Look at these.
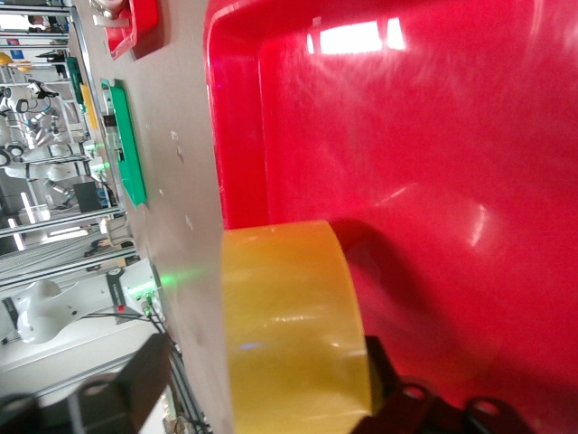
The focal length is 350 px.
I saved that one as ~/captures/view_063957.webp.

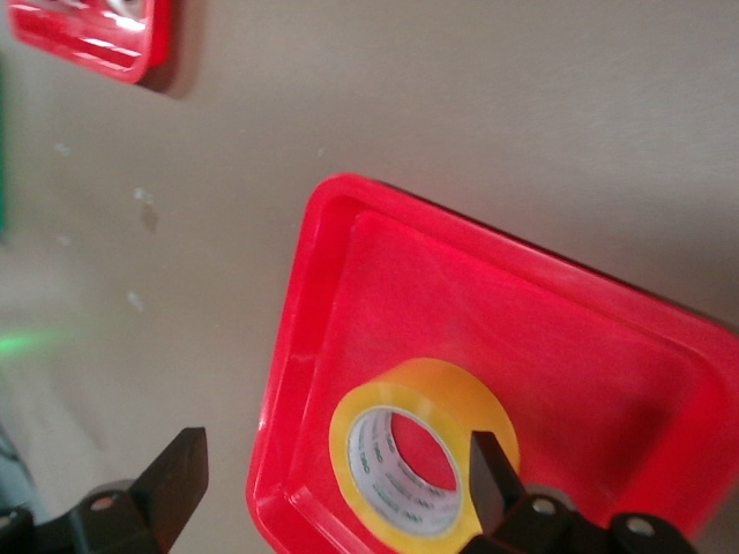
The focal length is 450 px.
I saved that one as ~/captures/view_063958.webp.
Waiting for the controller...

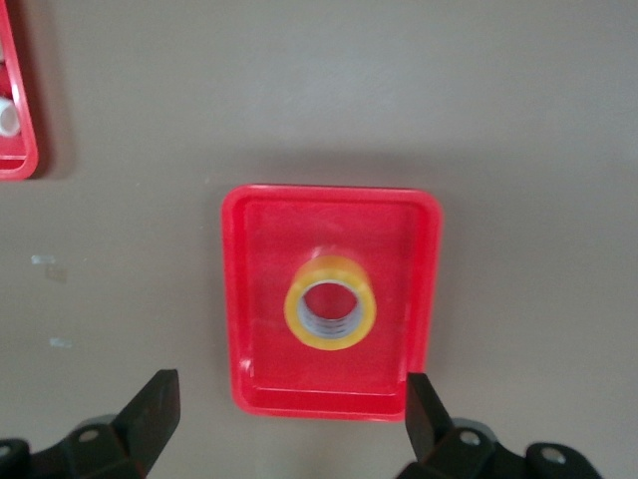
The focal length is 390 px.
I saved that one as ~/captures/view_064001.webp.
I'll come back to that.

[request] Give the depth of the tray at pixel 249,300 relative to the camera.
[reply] Roughly 531 millimetres
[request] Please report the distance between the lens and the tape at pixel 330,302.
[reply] Roughly 530 millimetres
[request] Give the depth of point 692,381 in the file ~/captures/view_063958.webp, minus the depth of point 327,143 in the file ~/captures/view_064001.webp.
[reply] -255 millimetres
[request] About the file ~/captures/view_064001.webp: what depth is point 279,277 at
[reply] Roughly 522 millimetres
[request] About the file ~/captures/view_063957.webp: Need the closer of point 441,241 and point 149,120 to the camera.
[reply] Point 441,241
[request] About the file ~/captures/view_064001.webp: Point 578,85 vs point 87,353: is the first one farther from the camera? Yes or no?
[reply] No
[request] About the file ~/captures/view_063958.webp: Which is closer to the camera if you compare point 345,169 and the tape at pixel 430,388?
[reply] The tape at pixel 430,388
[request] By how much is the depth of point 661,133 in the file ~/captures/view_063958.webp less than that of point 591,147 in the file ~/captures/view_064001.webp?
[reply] 248 millimetres
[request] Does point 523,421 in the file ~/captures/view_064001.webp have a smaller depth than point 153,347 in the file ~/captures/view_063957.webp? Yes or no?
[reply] No
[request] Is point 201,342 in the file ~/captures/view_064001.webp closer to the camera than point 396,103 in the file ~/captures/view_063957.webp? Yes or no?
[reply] No
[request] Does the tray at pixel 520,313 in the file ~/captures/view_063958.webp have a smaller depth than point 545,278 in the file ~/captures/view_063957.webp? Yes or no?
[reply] No
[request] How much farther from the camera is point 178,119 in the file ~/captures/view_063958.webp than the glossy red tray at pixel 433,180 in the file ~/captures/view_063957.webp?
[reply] 295 millimetres
